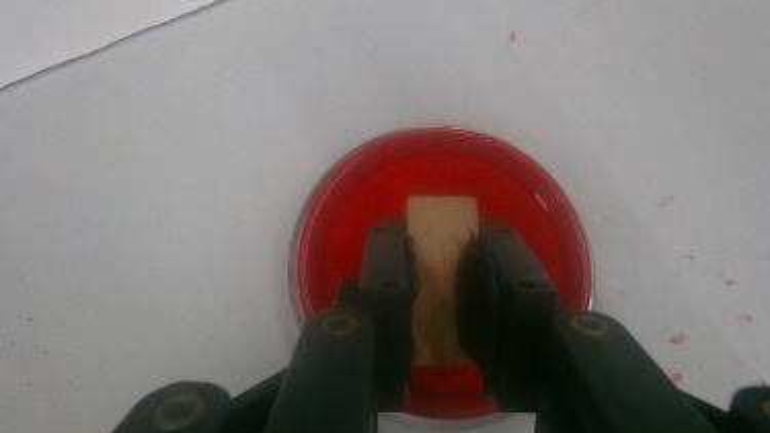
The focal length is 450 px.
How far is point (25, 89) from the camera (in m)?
0.130
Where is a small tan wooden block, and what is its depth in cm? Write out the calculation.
Pixel: (440, 216)
Edges: (442, 198), (442, 364)
Span in pixels = 364 − 198 = 166 px
Actual span ≈ 3.5 cm
Distance from the camera = focal length × actual span ÷ span in pixels = 450 × 3.5 ÷ 166 = 9.5 cm
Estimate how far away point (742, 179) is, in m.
0.145
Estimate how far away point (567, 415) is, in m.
0.065
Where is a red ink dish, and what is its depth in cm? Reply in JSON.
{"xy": [442, 161], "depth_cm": 12.3}
